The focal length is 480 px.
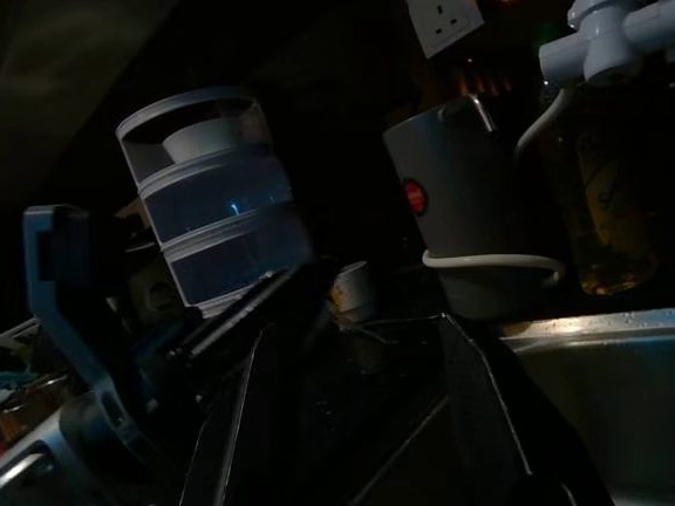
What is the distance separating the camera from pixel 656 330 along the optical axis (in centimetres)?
41.3

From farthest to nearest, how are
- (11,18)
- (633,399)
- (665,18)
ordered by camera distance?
(11,18) → (633,399) → (665,18)

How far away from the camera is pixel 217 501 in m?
0.061

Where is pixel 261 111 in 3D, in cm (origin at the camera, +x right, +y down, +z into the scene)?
(-12.5, -23.4, 77.8)

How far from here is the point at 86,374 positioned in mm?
195

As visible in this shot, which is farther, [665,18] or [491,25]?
[491,25]

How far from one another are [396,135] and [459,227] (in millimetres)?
125

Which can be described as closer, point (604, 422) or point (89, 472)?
point (89, 472)

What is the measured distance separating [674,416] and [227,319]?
1.354 ft

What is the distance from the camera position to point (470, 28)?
55.4 centimetres

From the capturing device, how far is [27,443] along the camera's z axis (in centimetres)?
20.7

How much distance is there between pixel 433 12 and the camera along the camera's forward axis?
1.893 ft

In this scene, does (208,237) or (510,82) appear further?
(208,237)

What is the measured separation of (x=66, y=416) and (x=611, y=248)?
18.29 inches

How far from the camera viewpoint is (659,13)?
0.277 metres

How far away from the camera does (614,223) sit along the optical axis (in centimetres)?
45.1

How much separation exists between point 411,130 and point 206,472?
1.586ft

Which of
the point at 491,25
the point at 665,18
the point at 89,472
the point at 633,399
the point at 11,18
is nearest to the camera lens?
the point at 89,472

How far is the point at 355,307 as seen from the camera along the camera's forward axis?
0.732 m

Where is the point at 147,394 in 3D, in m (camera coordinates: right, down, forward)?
(-0.079, 0.058, 0.194)

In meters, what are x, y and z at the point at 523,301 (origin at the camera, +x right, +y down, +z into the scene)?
(0.203, 0.053, 0.520)

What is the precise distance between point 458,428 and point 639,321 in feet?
1.381

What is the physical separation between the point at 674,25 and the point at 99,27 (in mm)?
875
